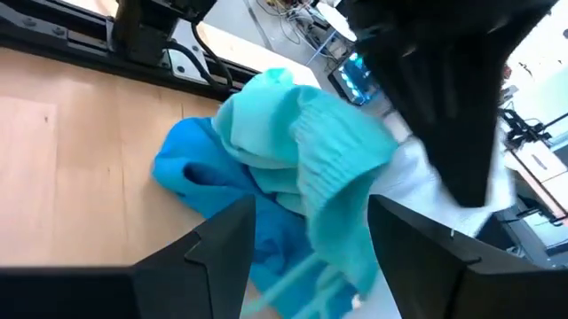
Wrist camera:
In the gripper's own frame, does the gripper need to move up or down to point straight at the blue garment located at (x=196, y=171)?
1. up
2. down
2
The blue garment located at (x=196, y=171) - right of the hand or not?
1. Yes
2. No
2
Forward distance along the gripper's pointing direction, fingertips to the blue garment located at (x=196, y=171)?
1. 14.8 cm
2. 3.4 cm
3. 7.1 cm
1
